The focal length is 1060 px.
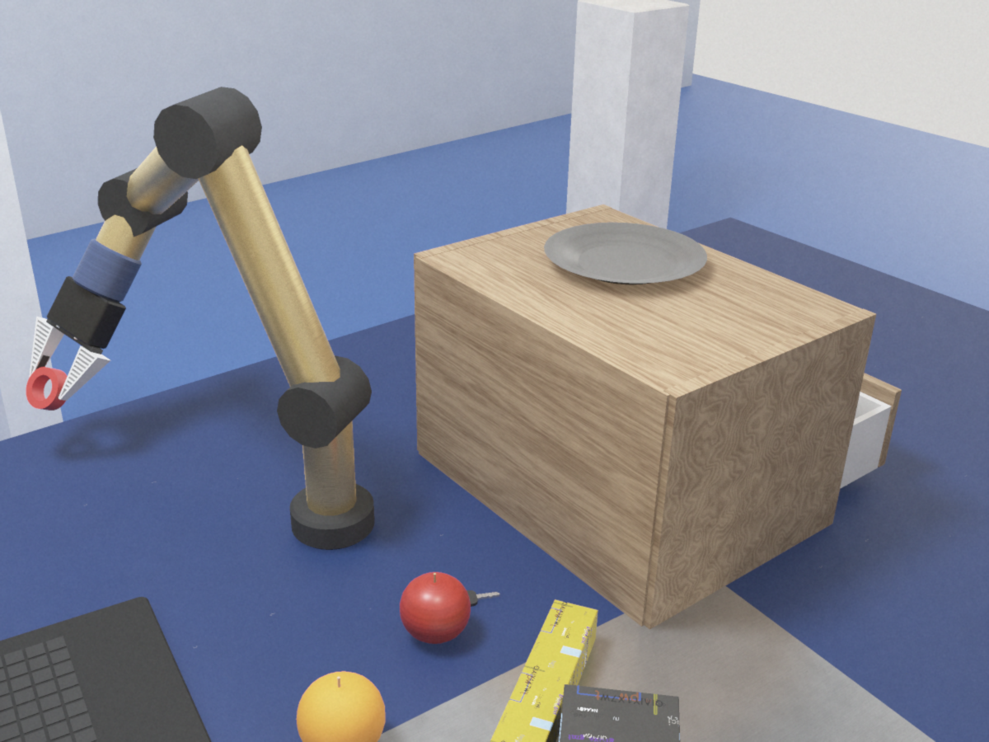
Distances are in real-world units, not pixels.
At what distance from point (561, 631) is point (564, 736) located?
0.154 m

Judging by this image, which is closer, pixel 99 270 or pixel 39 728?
pixel 39 728

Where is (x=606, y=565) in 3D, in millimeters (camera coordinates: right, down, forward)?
(117, 202, 1102)

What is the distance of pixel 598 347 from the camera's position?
1.037m

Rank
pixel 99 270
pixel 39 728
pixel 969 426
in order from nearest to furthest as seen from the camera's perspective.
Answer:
pixel 39 728, pixel 99 270, pixel 969 426

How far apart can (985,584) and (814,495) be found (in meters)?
0.201

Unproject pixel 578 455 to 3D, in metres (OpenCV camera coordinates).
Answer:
(0.087, 0.087, 1.087)

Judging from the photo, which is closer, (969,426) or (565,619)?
(565,619)

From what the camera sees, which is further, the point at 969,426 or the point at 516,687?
the point at 969,426

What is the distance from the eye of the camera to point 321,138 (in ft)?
14.600

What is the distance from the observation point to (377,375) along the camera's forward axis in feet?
5.070

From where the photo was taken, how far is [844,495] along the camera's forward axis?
1.297 meters

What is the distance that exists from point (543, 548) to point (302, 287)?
393 millimetres

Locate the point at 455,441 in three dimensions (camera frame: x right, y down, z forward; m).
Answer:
(-0.047, 0.085, 1.279)

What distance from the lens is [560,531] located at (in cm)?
115.3

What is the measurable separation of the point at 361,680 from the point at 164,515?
42.6cm

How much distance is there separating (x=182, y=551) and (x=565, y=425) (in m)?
0.452

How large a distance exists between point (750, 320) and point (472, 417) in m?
0.337

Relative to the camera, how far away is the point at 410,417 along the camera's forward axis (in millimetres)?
1442

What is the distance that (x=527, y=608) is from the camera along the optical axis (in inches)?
43.49

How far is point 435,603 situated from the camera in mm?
1022

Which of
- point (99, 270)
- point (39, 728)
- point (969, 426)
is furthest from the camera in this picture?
point (969, 426)

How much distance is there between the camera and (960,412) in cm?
148.3
